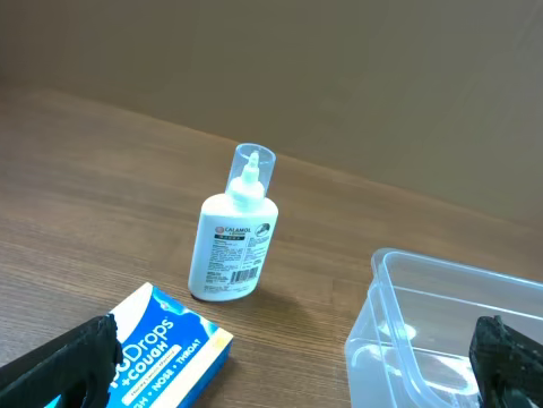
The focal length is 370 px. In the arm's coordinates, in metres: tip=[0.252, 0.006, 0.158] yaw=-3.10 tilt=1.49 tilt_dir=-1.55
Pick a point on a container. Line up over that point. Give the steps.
Container: pixel (430, 295)
Going straight down, the gripper lands: below the image
Offset right in the image ~ 0.144 m
Offset up in the image ~ 0.154 m
Image right, in the arm's axes = (cos(yaw), sin(yaw)) = (cos(-3.10), sin(-3.10)) = (-0.999, -0.042)
Image up, in the arm's axes = (-sin(yaw), cos(yaw)) = (0.042, -0.999)
Move = offset right * image right + offset up * image up = 0.144 * (-0.999, -0.042) + 0.154 * (0.042, -0.999) = (-0.137, -0.160) m
Goal = tip + move = (0.252, 0.006) + (-0.137, -0.160) = (0.115, -0.154) m
Distance to move = sqrt((-0.137)**2 + (-0.160)**2) = 0.211 m
Lined up before the move (within 0.02 m)? 0.211 >= 0.02, so no
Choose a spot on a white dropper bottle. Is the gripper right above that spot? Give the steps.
White dropper bottle: pixel (236, 221)
Going straight down, the gripper lands: below the image
Offset right in the image ~ -0.021 m
Offset up in the image ~ 0.161 m
Image right, in the arm's axes = (cos(yaw), sin(yaw)) = (cos(-3.10), sin(-3.10)) = (-0.999, -0.042)
Image up, in the arm's axes = (-sin(yaw), cos(yaw)) = (0.042, -0.999)
Move = offset right * image right + offset up * image up = -0.021 * (-0.999, -0.042) + 0.161 * (0.042, -0.999) = (0.028, -0.160) m
Goal = tip + move = (0.252, 0.006) + (0.028, -0.160) = (0.280, -0.154) m
Distance to move = sqrt(0.028**2 + (-0.160)**2) = 0.162 m
Lined up (within 0.02 m)? 0.162 >= 0.02, so no
